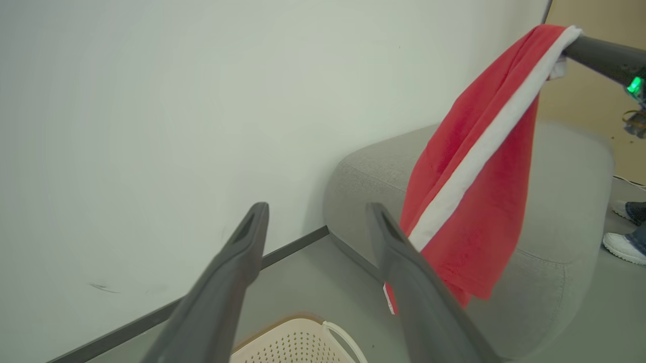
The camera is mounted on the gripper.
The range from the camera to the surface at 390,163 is 59.5 cm.
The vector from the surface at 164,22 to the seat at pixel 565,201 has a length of 76.3 cm.
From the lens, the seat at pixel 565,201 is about 45.7 cm away.
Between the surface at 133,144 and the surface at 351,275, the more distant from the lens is the surface at 351,275.
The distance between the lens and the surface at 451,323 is 6.0 cm.
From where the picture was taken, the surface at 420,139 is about 72.7 cm away.
